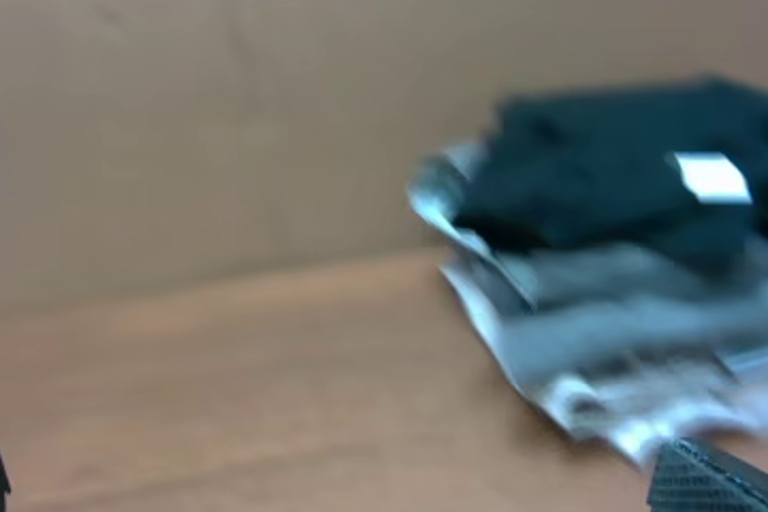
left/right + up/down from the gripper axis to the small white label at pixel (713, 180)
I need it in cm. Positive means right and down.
(20.1, 6.0)
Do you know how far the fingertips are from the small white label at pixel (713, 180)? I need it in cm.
33.8
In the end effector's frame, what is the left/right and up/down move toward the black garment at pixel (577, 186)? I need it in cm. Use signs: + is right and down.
(13.4, 6.9)
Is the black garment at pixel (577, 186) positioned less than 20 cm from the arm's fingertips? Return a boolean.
False
